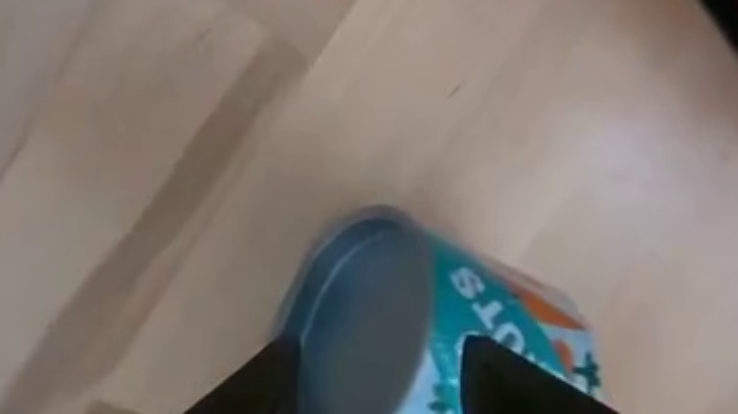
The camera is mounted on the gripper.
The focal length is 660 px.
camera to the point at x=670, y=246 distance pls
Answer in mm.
253
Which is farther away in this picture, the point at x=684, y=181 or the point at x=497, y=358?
point at x=684, y=181
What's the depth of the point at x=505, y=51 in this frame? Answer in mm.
199
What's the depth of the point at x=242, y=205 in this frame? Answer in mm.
180
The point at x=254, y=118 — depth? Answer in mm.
174
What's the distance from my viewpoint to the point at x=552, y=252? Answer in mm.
230
